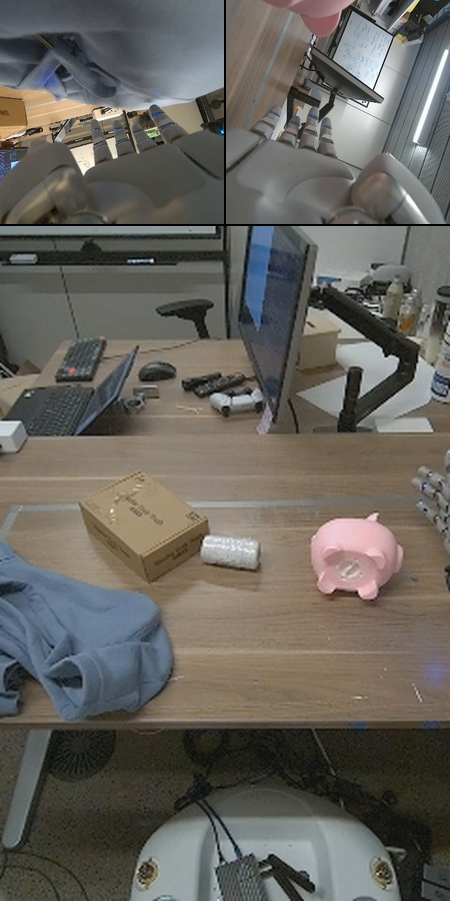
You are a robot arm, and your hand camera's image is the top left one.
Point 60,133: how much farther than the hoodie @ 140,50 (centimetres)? About 65.5 centimeters
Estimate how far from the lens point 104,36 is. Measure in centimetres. About 8.4 centimeters
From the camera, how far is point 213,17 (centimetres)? About 7.6 centimeters
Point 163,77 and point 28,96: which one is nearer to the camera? Point 163,77
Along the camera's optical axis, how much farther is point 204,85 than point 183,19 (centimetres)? About 8.2 centimeters
